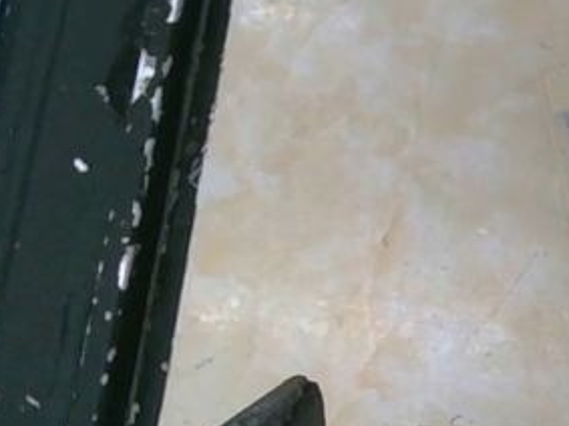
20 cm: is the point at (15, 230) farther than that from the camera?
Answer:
Yes.
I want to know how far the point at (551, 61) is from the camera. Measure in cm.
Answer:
About 27.5 cm.
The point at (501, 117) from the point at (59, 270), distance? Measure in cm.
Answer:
About 15.1 cm.
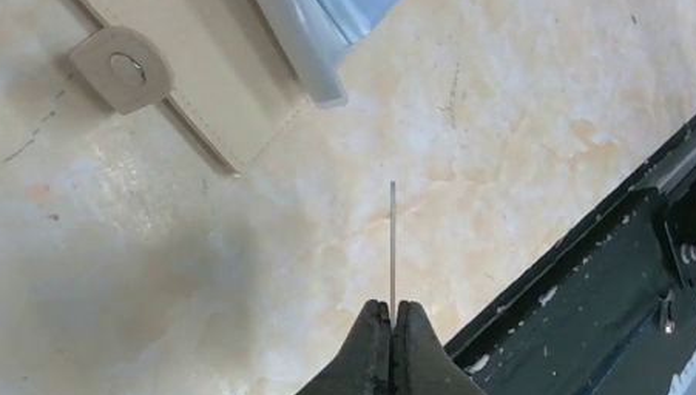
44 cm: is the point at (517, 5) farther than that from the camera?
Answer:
No.
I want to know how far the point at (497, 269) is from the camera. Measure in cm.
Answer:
About 31.5 cm.
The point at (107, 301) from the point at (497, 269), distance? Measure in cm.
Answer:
About 18.4 cm.
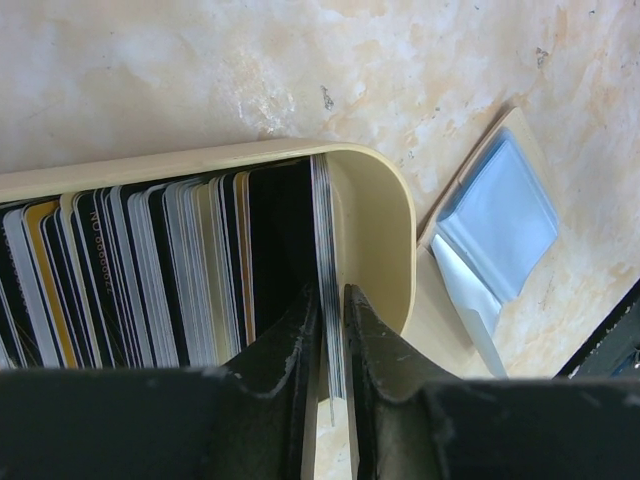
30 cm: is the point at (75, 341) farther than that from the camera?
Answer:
No.
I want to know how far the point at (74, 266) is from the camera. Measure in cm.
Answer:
About 11.9 cm.
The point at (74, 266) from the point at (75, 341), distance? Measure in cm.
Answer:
About 2.2 cm.
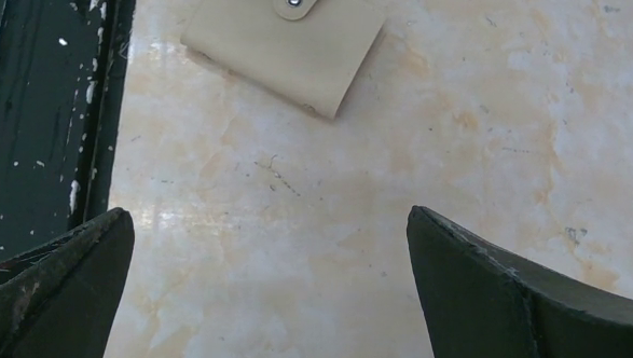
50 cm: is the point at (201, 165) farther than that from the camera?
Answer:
No.
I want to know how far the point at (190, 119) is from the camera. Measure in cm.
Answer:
About 27.1 cm.
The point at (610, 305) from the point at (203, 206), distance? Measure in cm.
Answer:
About 21.1 cm.
